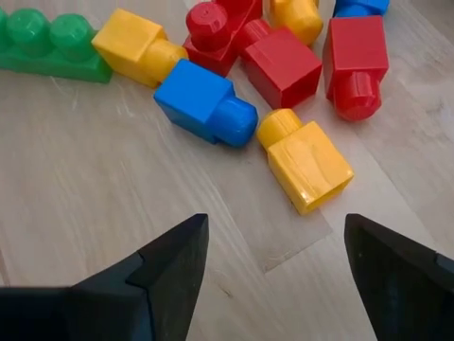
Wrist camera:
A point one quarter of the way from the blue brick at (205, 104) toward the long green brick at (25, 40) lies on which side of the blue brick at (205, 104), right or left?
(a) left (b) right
(a) left
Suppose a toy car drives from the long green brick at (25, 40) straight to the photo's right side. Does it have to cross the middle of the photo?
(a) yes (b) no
(a) yes
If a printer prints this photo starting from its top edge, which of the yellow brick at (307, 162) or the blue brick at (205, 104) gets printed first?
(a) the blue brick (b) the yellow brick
(a) the blue brick
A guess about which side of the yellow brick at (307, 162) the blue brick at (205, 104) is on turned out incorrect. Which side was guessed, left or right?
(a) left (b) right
(b) right
